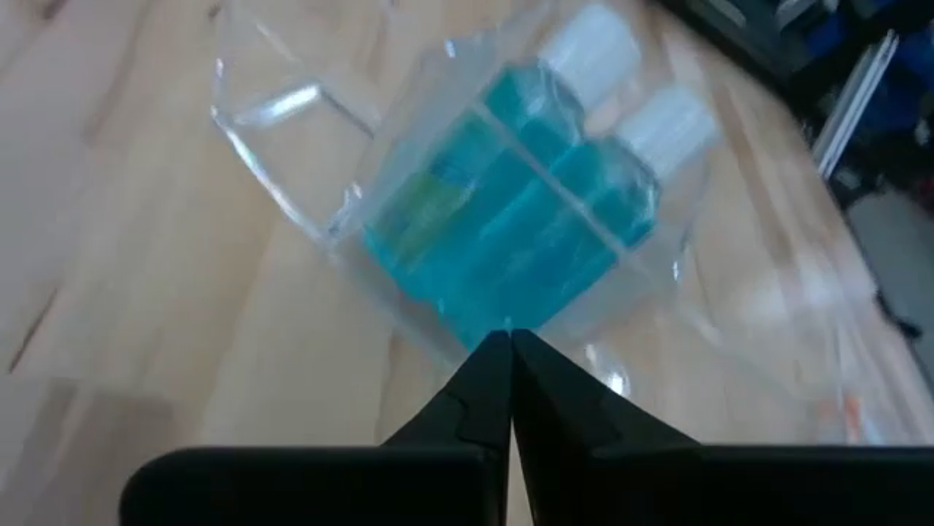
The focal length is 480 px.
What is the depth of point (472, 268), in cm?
13.6
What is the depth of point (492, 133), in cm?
12.5
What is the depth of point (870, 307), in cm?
39.5
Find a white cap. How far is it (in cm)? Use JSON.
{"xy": [669, 133], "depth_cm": 12.6}
